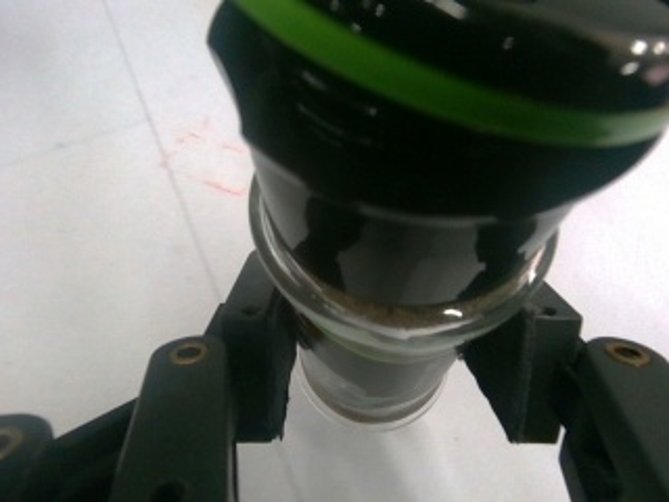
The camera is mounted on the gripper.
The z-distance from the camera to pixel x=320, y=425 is 15.1 cm.
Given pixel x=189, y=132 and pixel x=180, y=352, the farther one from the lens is pixel x=189, y=132.
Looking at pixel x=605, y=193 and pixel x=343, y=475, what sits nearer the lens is pixel x=343, y=475.
